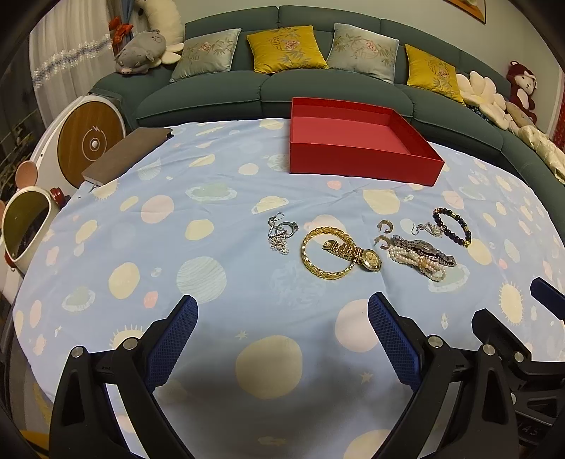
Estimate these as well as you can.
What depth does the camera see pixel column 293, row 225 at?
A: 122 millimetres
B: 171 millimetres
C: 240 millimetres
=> C
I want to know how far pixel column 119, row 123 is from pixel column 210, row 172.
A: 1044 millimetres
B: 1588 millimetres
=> A
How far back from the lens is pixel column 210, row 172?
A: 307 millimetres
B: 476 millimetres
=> A
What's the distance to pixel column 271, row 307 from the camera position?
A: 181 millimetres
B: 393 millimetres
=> A
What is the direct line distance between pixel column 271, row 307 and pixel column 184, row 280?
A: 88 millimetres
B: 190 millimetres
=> A
